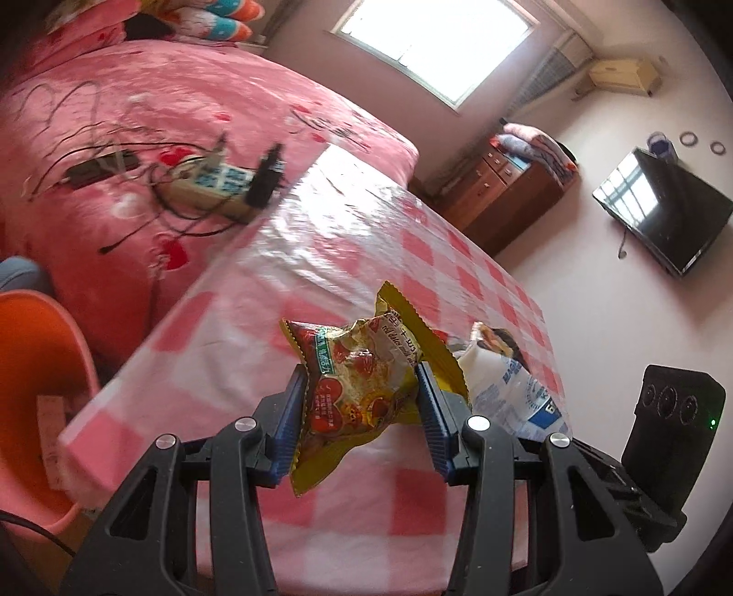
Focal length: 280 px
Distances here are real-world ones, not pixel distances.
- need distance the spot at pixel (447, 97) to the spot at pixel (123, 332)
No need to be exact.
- roughly 282 centimetres
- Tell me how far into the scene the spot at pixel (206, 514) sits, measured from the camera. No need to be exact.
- I'd estimate 10 centimetres.
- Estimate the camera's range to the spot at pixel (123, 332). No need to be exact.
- Depth: 22 centimetres.
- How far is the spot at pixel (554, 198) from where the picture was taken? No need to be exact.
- It's roughly 137 centimetres from the lens.
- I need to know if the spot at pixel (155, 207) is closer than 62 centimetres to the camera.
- yes
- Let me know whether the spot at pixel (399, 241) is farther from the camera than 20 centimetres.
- yes
